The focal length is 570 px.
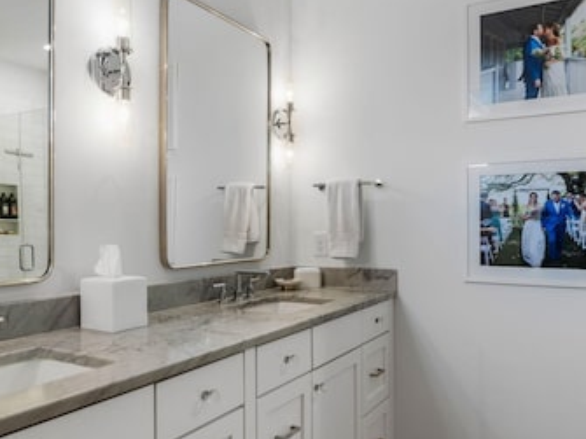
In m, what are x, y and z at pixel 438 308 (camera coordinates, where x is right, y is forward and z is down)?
(0.64, 2.59, 0.40)

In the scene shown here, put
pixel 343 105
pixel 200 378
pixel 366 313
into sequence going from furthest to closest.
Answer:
pixel 343 105 > pixel 366 313 > pixel 200 378

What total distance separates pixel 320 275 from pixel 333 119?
0.77m

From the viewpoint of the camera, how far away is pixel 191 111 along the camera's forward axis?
2254 millimetres

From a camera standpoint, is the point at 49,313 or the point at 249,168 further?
the point at 249,168

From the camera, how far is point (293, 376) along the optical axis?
5.86 ft

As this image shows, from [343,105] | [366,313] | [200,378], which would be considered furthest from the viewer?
[343,105]

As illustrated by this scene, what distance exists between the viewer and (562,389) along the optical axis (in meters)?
2.35

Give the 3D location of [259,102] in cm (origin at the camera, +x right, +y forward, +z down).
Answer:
(-16, 270, -55)

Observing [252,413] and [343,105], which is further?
[343,105]

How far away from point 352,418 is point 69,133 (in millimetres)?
1474

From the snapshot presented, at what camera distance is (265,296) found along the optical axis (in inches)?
99.9

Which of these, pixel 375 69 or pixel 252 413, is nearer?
pixel 252 413

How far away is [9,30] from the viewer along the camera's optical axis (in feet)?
5.10

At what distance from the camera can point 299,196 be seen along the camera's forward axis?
2.92 meters

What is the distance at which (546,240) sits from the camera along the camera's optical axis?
236 centimetres

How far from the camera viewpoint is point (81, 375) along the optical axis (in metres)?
1.15

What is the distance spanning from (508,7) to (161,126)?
1518mm

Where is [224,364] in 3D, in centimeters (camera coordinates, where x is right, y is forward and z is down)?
(-18, 145, 38)

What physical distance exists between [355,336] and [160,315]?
786 mm

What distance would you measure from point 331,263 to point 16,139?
166 centimetres

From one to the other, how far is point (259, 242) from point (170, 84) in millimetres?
853

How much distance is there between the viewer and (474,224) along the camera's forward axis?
8.16ft
